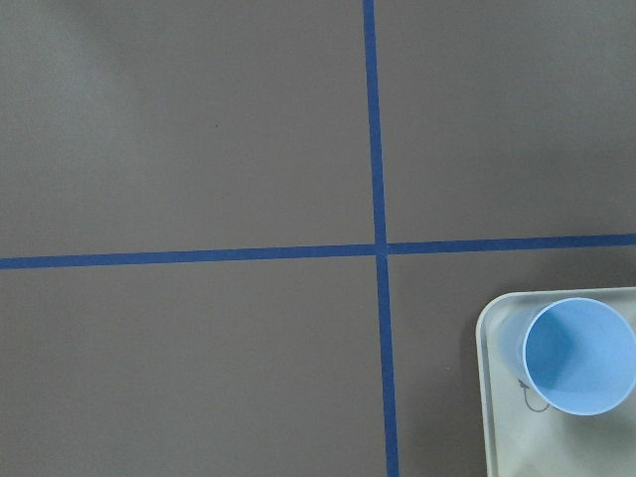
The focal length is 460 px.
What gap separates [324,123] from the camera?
0.417 meters

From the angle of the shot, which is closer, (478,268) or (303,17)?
(478,268)

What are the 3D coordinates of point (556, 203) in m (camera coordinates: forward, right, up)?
(0.402, 0.207, 0.033)

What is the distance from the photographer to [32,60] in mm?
433

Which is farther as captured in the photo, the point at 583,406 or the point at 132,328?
the point at 132,328

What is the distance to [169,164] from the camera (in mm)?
417

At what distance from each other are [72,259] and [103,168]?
0.086 metres

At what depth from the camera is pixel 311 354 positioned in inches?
15.47

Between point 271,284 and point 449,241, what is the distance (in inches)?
6.25

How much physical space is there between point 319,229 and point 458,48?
21.0cm

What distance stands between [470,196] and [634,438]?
239mm

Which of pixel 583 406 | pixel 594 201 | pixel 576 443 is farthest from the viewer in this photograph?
pixel 594 201

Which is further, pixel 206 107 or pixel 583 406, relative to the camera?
pixel 206 107

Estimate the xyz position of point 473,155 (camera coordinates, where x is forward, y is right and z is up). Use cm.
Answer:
(41.0, 13.7, 7.6)

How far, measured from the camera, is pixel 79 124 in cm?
42.4

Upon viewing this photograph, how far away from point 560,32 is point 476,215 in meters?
0.189

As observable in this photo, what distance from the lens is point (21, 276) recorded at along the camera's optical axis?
1.341ft

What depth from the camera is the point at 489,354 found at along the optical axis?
387 millimetres

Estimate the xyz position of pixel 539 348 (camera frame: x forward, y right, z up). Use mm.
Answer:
(384, 183, -89)

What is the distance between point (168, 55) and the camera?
430 millimetres

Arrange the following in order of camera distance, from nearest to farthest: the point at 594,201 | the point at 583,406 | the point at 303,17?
the point at 583,406 → the point at 594,201 → the point at 303,17

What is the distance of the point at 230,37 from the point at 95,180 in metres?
0.180

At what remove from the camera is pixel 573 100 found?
0.413 m
